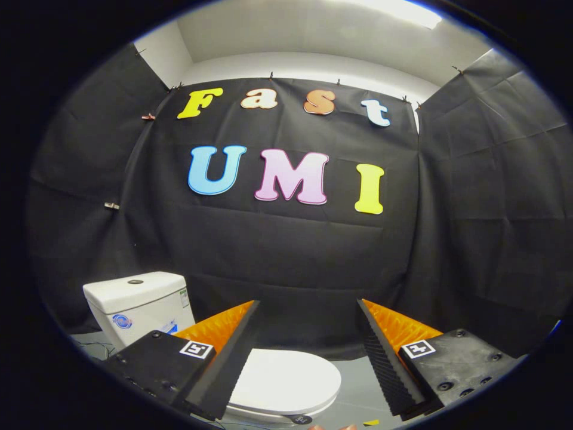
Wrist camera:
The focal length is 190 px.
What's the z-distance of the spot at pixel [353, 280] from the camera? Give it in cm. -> 93.3
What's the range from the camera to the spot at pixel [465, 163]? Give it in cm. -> 59.4
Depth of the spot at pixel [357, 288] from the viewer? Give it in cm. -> 93.4
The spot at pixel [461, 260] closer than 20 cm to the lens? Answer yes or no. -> no
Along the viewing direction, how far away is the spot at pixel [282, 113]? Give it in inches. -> 39.5
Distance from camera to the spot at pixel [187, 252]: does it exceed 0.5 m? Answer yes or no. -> yes
